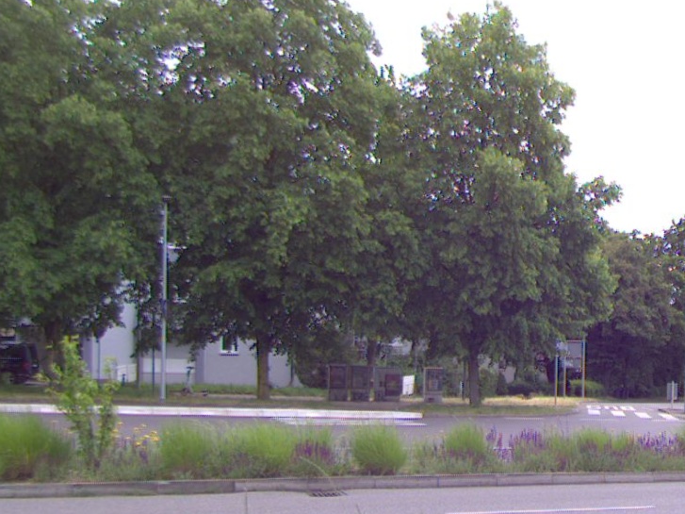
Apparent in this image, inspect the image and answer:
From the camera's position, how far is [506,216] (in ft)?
103

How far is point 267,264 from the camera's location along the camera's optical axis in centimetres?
3159

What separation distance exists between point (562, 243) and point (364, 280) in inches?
323

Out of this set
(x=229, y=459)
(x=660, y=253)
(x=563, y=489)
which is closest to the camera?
(x=563, y=489)

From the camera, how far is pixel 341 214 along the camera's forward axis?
30.8 m

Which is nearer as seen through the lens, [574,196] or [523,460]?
[523,460]

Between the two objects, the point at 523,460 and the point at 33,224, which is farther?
the point at 33,224

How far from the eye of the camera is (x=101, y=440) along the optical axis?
565 inches

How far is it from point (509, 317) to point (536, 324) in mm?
1022

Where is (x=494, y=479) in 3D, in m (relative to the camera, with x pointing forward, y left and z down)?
(14.23, -2.33, 3.33)

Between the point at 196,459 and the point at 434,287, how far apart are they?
20758mm

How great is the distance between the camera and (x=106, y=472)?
13401 mm

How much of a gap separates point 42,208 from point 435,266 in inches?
487

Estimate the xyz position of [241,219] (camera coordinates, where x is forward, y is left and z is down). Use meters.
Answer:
(31.34, 3.01, -1.09)

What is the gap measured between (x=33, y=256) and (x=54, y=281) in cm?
140

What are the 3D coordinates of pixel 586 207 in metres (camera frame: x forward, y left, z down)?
(32.79, -8.66, -1.79)

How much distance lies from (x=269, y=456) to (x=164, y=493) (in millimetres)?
1794

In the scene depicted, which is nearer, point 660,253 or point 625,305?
point 625,305

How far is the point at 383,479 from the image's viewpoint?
13.9 meters

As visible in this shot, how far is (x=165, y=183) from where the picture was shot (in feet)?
104

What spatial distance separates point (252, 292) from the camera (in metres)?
34.1

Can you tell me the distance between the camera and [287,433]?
14.3 metres

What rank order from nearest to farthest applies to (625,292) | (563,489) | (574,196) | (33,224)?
1. (563,489)
2. (33,224)
3. (574,196)
4. (625,292)
